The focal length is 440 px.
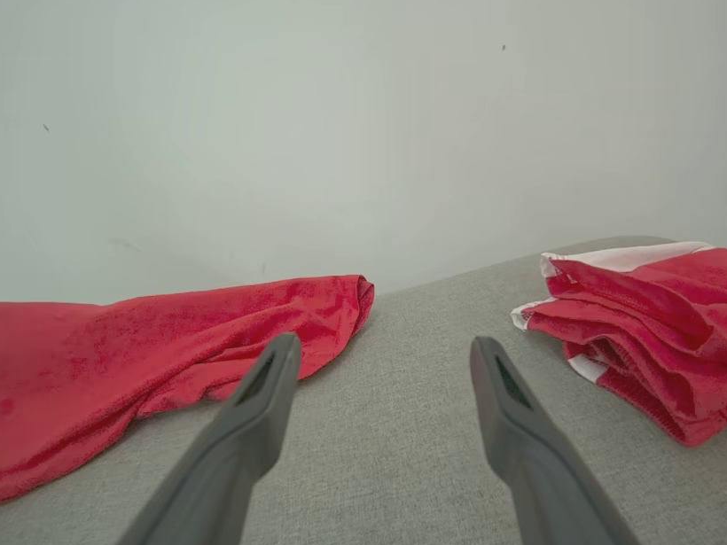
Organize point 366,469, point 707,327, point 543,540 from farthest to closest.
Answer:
1. point 366,469
2. point 707,327
3. point 543,540

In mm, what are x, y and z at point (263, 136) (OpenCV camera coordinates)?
(-124, -171, 567)

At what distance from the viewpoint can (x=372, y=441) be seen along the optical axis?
9.81 inches

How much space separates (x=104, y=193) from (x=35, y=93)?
0.132 metres

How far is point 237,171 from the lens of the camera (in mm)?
581

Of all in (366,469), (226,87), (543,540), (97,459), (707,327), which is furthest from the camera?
(226,87)

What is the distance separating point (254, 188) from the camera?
0.590m

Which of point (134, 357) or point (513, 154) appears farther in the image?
point (513, 154)

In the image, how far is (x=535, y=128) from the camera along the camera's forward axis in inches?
22.70

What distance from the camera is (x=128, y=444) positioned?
0.304 m

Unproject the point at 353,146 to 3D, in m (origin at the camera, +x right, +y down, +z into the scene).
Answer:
(-0.012, -0.163, 0.576)

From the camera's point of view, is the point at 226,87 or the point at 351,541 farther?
the point at 226,87

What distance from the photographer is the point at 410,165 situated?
58.8 cm

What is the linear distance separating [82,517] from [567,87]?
650 millimetres

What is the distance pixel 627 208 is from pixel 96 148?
0.728 m

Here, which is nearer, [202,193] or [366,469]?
[366,469]

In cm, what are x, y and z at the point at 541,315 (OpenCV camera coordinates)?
(11.7, 2.8, 27.9)

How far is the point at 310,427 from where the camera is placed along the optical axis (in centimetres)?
27.2

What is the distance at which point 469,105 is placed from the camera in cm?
56.2

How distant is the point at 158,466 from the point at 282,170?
0.400 m

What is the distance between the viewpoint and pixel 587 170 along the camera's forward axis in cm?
60.2

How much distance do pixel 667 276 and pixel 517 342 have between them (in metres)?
0.102

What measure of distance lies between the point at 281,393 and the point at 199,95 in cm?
54.4
